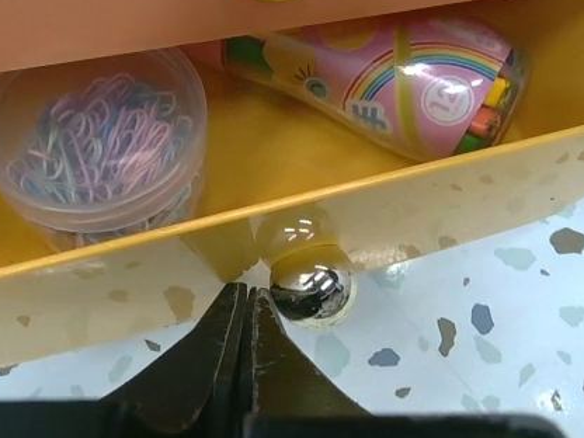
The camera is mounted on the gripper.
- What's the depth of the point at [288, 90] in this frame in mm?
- around 182 mm
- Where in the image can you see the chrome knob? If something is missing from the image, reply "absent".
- [312, 287]
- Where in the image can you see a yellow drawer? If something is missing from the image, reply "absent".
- [522, 157]
